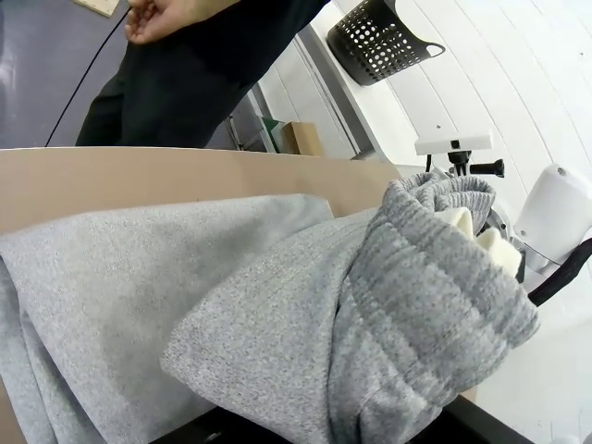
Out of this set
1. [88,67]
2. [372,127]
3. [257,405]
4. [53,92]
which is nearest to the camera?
[257,405]

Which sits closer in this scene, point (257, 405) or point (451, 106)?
point (257, 405)

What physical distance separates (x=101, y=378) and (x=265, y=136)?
1599 millimetres

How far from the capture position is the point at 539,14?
1.084 metres

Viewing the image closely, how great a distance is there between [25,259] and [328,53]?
78.5cm

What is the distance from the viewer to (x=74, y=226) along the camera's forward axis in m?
0.156

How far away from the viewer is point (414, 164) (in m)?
0.916

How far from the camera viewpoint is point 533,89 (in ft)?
3.979

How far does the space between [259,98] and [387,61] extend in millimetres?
1349

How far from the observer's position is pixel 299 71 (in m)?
1.873

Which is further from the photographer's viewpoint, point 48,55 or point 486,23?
point 486,23

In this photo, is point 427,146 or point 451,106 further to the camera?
point 451,106

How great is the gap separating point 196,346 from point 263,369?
0.068ft

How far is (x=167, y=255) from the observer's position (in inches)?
7.84

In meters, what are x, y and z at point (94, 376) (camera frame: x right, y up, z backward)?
(-0.100, -0.075, -0.134)

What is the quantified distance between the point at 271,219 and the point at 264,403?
215mm

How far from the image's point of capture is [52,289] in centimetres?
13.5

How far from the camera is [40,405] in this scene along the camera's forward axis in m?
0.106

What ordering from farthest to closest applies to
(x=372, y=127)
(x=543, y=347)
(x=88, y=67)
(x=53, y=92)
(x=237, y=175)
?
(x=543, y=347) → (x=88, y=67) → (x=53, y=92) → (x=372, y=127) → (x=237, y=175)

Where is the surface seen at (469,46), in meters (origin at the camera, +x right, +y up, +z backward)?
(0.862, 0.889, -1.328)

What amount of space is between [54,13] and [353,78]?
147.1cm

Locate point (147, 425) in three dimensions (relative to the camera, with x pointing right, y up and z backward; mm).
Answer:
(-78, -105, -143)

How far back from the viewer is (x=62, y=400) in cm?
11.5
